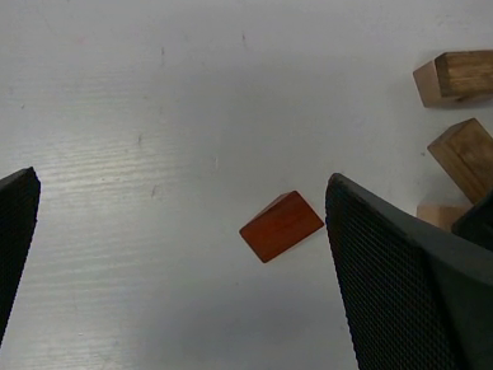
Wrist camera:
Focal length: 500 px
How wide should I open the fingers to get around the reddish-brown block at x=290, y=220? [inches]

About 1.2 inches.

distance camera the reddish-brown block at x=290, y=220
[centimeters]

Somewhere near 33.5 centimeters.

